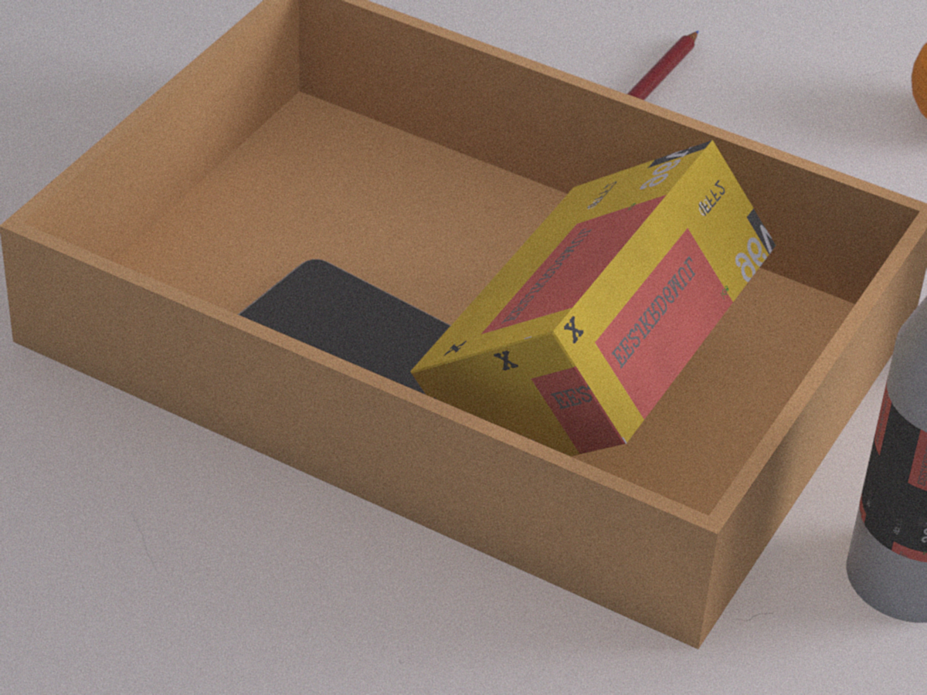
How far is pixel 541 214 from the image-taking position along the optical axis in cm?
126.0

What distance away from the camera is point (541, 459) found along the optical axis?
1.021 m

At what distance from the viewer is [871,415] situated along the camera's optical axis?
3.802 feet

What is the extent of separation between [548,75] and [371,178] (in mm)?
117

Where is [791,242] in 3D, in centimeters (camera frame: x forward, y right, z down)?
(121.3, 17.0, -5.4)

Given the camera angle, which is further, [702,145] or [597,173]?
[597,173]

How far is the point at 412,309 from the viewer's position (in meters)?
1.186

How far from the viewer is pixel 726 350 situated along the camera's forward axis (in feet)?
3.889

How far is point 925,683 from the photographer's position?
1.033 m

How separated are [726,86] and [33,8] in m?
0.411

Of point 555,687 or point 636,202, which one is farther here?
point 636,202

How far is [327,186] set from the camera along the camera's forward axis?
49.99 inches

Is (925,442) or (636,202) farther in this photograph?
(636,202)

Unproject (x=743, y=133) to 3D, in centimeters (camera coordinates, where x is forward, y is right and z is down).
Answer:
(132.5, 15.8, -12.1)

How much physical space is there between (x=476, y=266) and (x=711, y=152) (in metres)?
0.157

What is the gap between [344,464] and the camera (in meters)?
1.094

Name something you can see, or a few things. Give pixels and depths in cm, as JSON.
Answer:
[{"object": "box", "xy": [602, 304], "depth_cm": 105.2}]

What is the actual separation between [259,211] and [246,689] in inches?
12.77
